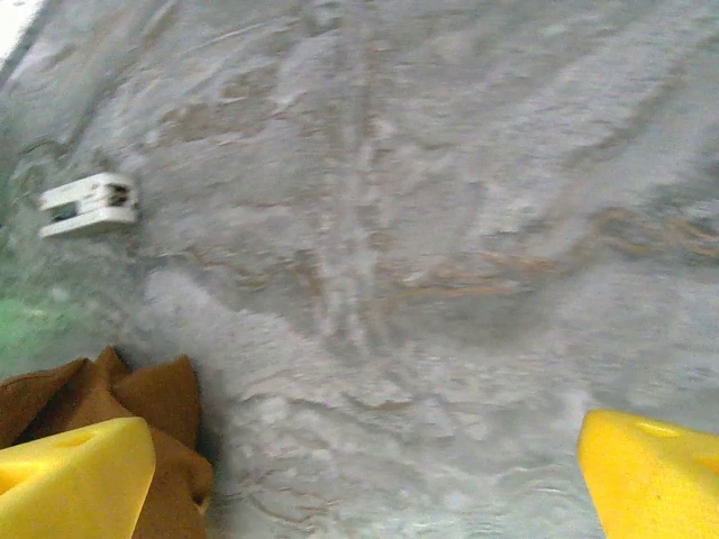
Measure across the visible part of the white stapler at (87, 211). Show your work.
Actual span ≈ 4.4 cm
Opposite edges: (82, 179), (91, 234)
Span in the image = √((91 − 82)² + (234 − 179)²) = 56 px
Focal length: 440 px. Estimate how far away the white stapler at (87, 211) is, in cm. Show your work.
Depth = focal length × actual span / span in the image = 440 × 4.4 / 56 = 34.6 cm
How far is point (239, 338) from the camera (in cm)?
28.3
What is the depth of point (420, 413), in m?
0.218
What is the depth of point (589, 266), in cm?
18.0
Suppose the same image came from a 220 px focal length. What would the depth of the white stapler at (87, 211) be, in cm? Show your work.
Depth = focal length × actual span / span in the image = 220 × 4.4 / 56 = 17.3 cm
